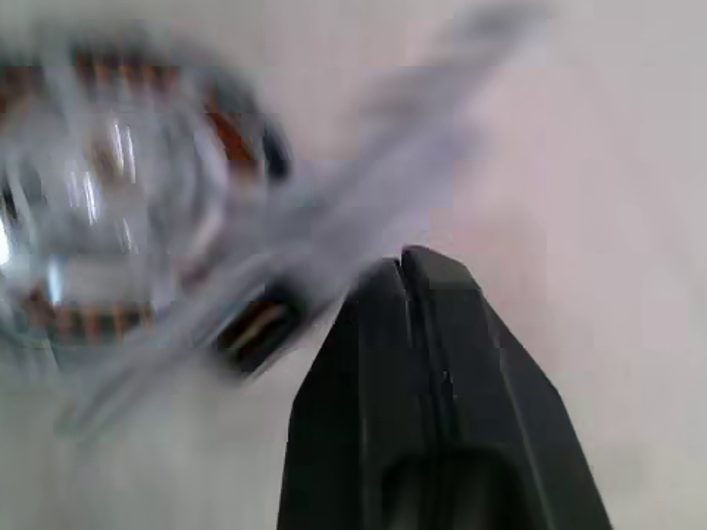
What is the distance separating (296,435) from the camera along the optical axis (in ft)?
0.218

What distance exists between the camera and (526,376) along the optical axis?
0.068m

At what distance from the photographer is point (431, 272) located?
8.0 cm

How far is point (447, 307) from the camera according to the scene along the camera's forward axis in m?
0.072

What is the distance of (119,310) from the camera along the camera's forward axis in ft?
0.447

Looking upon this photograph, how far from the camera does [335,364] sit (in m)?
0.069

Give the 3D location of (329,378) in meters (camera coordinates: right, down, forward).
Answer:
(-0.003, 0.013, 0.068)

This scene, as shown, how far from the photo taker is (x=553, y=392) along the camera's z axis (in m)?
0.068

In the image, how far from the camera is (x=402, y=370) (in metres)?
0.066

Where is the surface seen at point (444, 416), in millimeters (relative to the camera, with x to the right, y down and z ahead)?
(9, 15, 60)

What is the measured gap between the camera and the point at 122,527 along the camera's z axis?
13.0 centimetres
